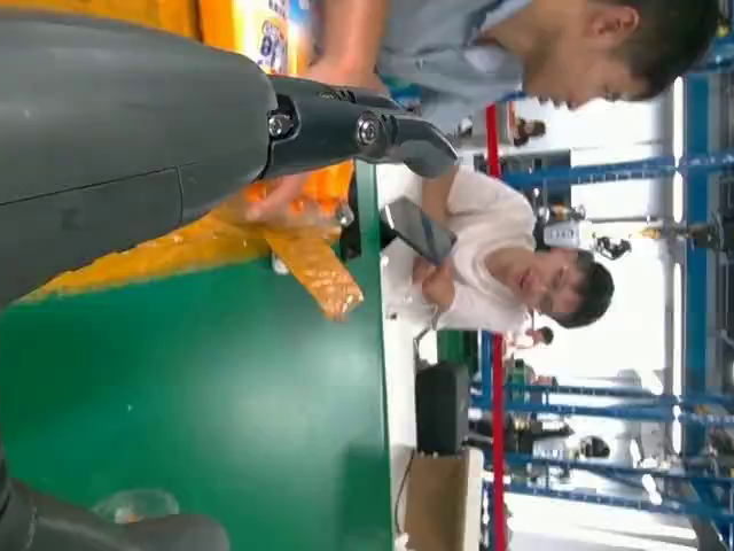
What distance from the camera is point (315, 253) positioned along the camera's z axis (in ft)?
1.870

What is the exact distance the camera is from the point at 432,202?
1317 mm

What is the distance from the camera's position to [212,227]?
47.3 cm

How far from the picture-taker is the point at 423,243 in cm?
100.3

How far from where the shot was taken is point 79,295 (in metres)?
0.337

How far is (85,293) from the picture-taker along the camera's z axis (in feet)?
1.121

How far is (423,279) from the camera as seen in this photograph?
4.121 feet

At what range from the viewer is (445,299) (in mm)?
1283
